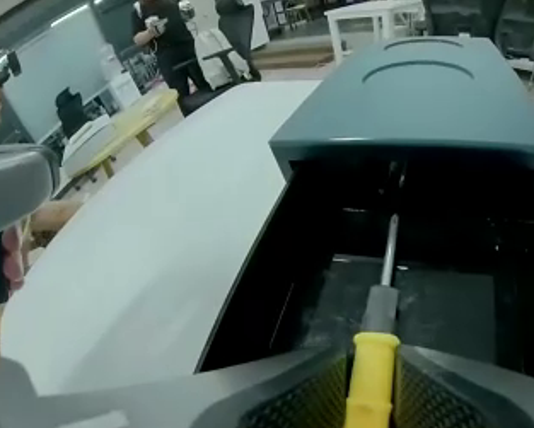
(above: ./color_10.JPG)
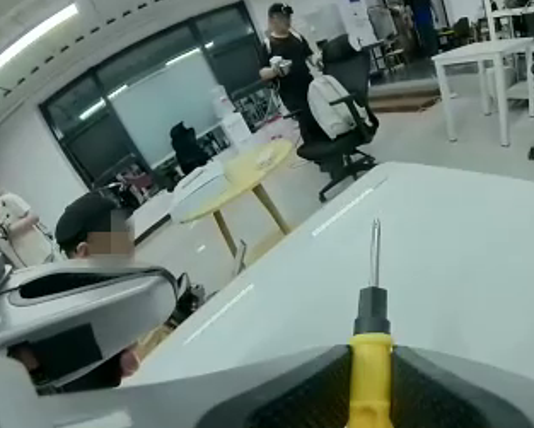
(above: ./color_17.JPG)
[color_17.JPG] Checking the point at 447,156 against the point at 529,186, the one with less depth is the point at 529,186.
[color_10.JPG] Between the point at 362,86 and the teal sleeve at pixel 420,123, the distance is 7 cm.
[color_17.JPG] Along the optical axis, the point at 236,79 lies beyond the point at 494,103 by 255 cm.
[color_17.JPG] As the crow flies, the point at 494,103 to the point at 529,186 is 298 cm.
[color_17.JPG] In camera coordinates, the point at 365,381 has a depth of 9 cm.
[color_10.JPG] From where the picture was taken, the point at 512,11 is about 95 cm away.
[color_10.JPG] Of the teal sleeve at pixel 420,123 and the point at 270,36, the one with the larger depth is the point at 270,36.
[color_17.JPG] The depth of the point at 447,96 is 165 cm.
